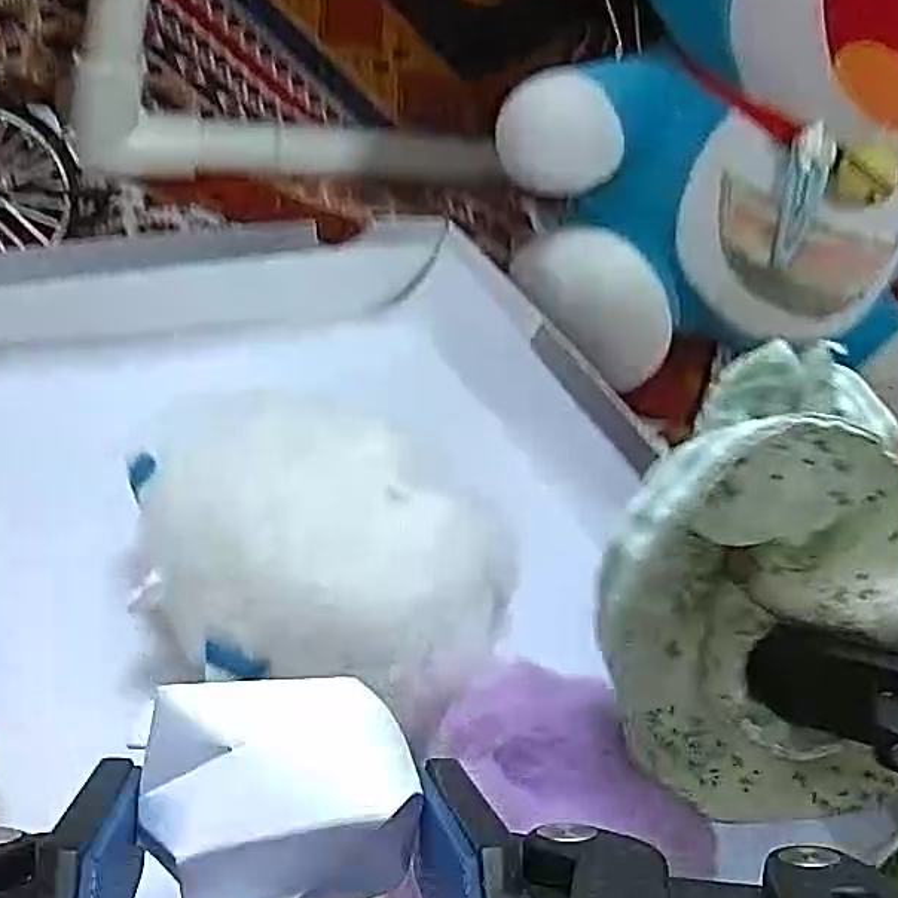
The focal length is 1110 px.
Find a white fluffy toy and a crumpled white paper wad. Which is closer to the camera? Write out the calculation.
White fluffy toy: pixel (324, 549), depth ≈ 21.9 cm
Crumpled white paper wad: pixel (280, 787), depth ≈ 13.7 cm
Comparison: 13.7 < 21.9
Answer: crumpled white paper wad
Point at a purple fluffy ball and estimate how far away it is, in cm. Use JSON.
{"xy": [562, 757], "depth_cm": 19.5}
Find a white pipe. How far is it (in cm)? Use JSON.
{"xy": [110, 97], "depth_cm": 35.4}
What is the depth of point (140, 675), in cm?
23.7
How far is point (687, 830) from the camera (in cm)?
19.6
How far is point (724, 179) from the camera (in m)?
0.324
